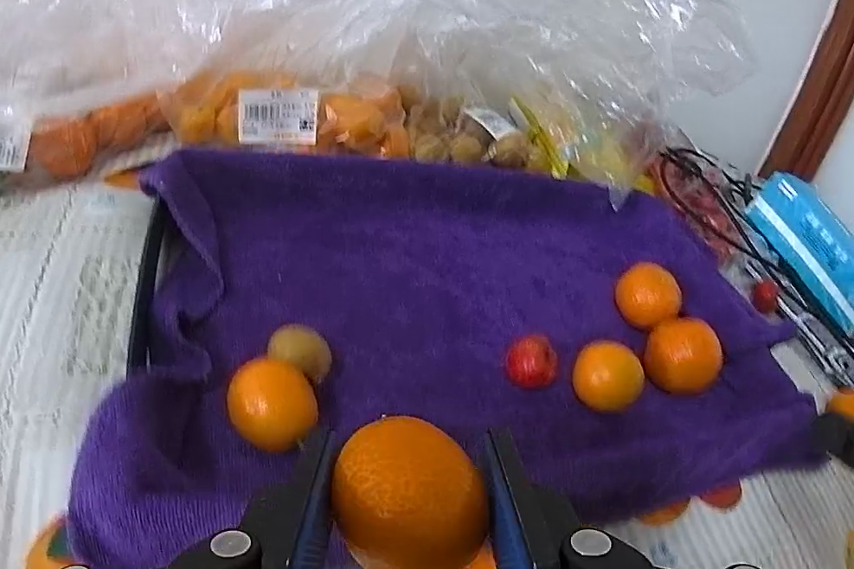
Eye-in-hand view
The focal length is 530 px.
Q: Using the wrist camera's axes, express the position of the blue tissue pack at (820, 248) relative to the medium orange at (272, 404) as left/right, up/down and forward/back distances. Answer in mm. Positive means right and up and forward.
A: 411, 85, 188
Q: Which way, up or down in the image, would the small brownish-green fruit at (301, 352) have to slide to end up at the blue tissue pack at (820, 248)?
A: up
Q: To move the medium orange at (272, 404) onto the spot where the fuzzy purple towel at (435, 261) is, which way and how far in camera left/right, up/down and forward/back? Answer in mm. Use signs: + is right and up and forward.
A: 62, 59, 120
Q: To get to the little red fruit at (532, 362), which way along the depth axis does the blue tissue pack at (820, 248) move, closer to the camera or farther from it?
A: closer
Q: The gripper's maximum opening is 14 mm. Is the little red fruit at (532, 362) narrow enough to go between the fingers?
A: No.
